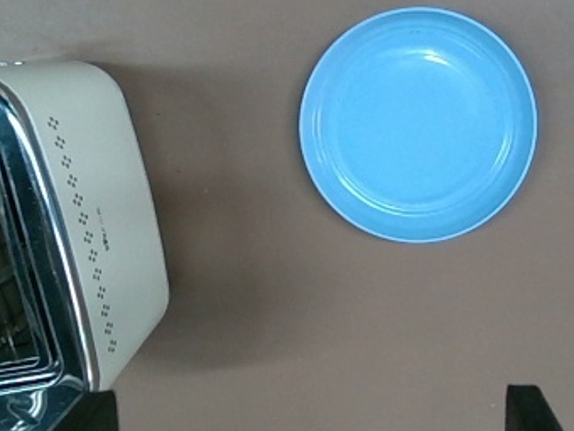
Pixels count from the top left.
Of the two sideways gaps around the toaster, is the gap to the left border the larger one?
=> No
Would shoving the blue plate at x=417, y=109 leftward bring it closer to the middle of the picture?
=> Yes
